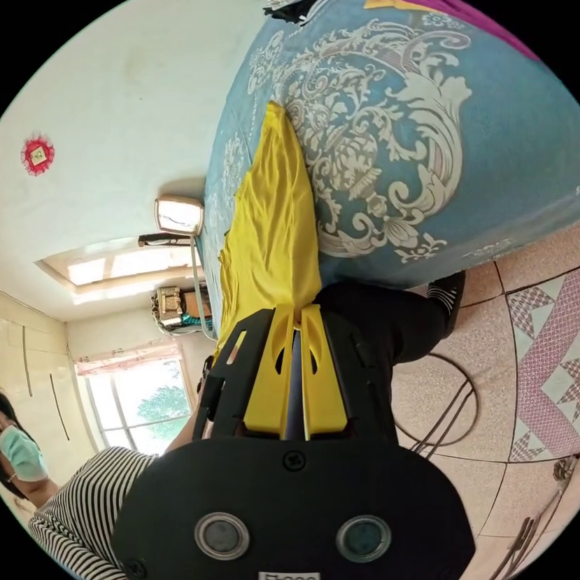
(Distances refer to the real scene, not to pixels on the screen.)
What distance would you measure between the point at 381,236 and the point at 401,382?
91.9 cm

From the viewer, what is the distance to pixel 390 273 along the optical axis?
0.27m

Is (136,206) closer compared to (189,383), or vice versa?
(136,206)

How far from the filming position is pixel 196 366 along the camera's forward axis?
11.542ft

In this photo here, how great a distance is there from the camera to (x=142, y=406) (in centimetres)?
289.9

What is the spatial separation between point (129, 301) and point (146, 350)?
99.4 cm

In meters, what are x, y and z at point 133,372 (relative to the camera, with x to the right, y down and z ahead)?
(-3.169, 1.568, 3.001)

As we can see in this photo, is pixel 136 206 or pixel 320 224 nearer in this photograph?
pixel 320 224

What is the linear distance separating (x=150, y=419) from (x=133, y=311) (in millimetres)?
2250

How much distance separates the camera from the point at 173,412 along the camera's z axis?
10.264 ft

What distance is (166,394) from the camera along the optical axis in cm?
317.8

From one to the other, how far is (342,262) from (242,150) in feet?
2.03

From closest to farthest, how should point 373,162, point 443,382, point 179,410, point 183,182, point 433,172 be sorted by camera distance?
point 433,172 → point 373,162 → point 443,382 → point 183,182 → point 179,410

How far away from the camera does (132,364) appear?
2.94 meters

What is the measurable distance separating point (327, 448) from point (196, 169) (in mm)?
1639

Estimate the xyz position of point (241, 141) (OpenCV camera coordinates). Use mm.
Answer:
(-179, -551, 606)

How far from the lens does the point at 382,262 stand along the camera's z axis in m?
0.25

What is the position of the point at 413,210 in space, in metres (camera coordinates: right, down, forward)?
(0.124, -0.083, 0.169)

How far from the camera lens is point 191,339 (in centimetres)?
361.0

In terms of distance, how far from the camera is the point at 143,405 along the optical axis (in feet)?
9.56

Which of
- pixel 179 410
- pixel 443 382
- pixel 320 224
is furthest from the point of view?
pixel 179 410

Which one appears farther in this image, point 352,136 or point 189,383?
point 189,383

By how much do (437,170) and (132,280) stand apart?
343.5 cm
